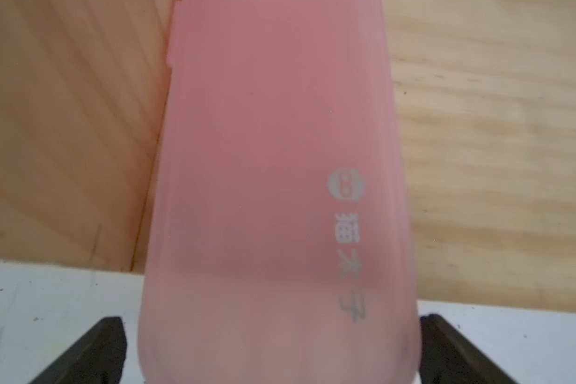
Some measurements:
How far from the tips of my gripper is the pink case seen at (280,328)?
Distance from the claw tips to the pink case seen at (280,328) is estimated at 1.9 centimeters.

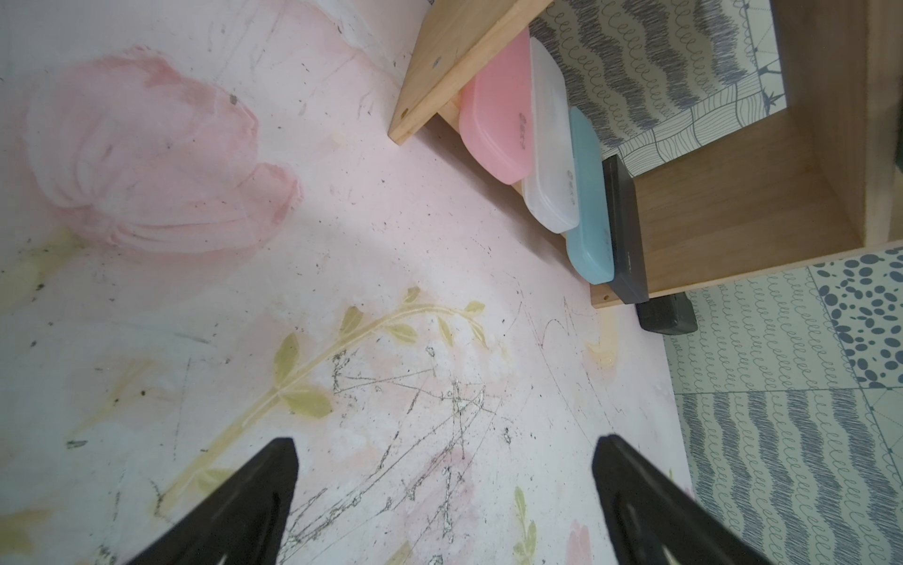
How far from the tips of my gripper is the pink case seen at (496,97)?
Distance from the claw tips to the pink case seen at (496,97) is estimated at 24.7 centimeters.

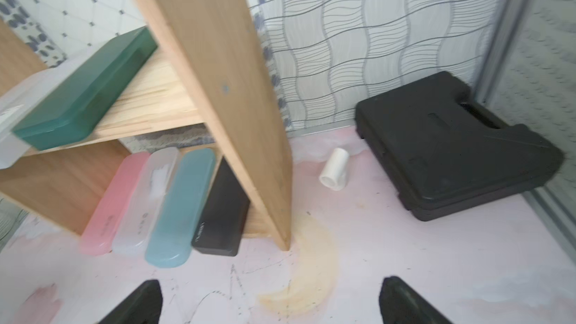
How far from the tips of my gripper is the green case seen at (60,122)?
Distance from the claw tips to the green case seen at (60,122) is estimated at 23.4 centimeters.

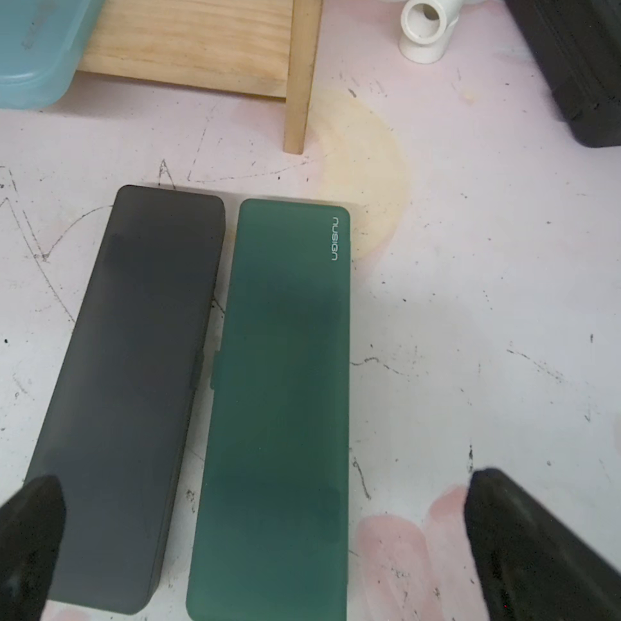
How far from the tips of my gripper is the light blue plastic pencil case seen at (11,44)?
Distance from the claw tips to the light blue plastic pencil case seen at (11,44) is estimated at 25.5 centimeters.

